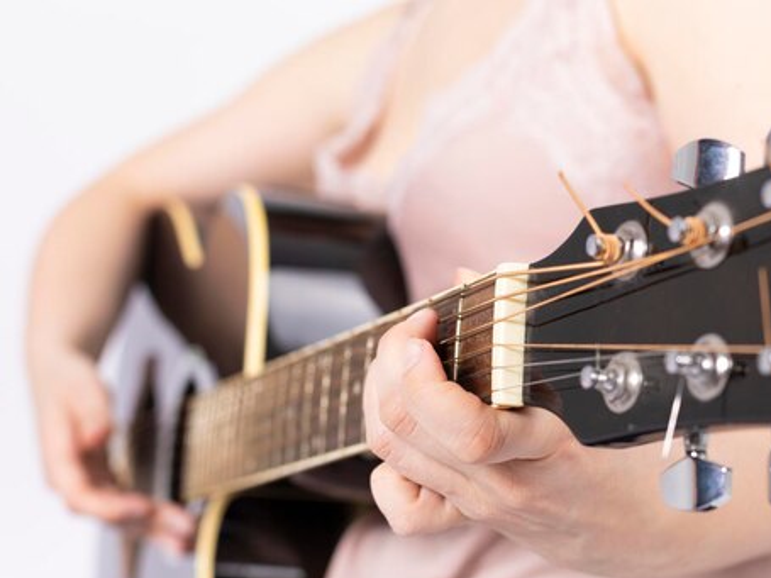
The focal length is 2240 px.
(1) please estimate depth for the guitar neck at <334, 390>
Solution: about 87.8 cm
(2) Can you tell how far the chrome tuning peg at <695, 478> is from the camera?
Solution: about 67.3 cm
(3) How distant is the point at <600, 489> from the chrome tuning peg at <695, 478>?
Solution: about 10.9 cm
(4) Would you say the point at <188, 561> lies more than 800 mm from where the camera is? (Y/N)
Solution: Y
